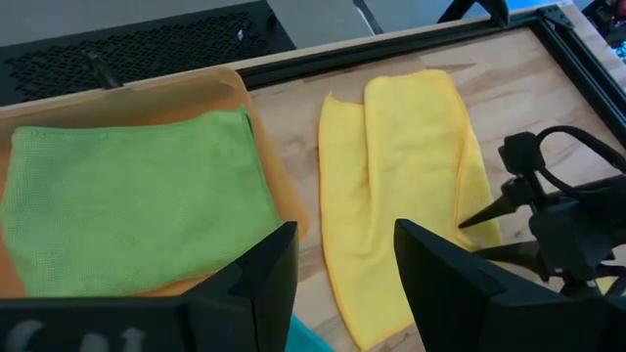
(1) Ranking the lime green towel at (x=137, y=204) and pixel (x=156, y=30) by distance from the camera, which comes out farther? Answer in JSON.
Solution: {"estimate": "pixel (x=156, y=30)"}
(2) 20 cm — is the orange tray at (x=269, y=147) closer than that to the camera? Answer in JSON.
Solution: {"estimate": false}
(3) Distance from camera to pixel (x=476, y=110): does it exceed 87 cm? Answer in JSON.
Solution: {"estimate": false}
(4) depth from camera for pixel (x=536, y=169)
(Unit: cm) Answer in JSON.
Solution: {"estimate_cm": 30.8}
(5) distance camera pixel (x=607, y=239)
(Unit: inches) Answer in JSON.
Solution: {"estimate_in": 10.4}
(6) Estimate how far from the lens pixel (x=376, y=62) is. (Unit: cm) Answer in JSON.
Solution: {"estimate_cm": 45.7}
